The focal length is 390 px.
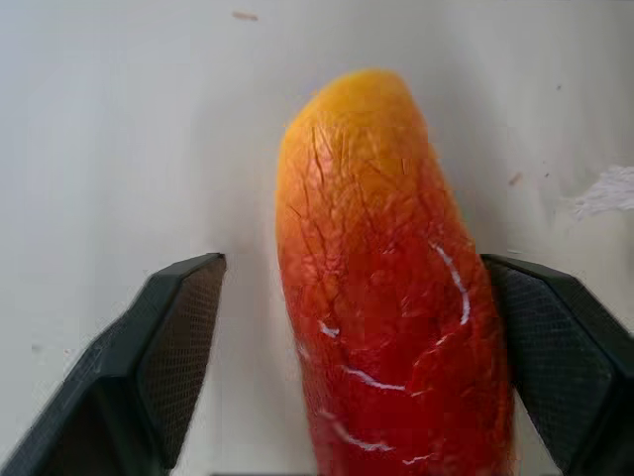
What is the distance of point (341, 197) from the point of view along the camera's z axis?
0.254 feet

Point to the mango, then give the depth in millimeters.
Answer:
(386,298), 73 millimeters

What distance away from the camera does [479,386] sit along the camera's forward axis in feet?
0.234

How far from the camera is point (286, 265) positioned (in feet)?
0.270

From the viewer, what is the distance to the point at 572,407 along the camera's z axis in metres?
0.065

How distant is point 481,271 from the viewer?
0.080m

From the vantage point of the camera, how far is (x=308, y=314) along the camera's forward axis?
0.253ft

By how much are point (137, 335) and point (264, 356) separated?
0.130ft

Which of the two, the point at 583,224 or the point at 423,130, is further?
the point at 583,224

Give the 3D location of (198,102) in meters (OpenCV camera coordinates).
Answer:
(-0.037, -0.043, 0.123)

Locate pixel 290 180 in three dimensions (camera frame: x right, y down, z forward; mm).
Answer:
(-5, -12, 84)

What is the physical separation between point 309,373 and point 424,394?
0.022m

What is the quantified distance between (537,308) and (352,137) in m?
0.049

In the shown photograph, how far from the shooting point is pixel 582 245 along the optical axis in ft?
0.383

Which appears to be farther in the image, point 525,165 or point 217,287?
point 525,165

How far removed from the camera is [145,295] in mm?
71

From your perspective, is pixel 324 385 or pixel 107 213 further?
pixel 107 213

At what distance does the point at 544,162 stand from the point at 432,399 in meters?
0.092
